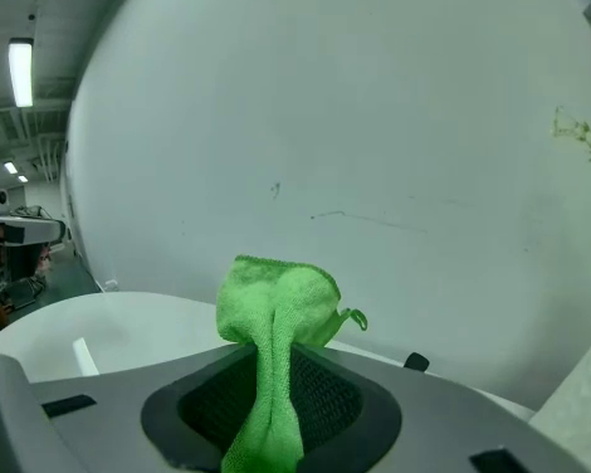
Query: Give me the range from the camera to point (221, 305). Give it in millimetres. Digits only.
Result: 122
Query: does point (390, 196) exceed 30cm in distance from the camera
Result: nope
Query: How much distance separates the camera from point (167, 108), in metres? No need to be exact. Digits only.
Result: 0.33
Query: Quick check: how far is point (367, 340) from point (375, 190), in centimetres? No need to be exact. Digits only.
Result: 20
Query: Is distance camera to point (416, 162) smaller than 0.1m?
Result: nope
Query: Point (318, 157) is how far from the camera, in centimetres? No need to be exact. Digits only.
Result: 22
